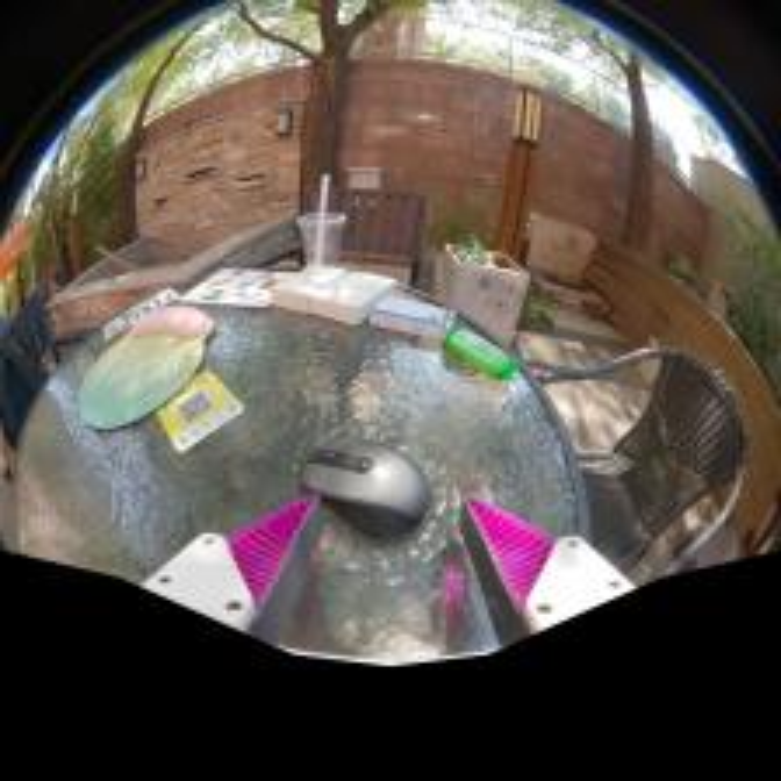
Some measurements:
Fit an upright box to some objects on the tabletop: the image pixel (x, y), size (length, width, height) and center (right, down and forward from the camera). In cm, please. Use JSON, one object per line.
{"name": "gray computer mouse", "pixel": [371, 486], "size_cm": [8.7, 5.6, 3.0], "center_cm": [-1.7, 6.7, 20.5]}

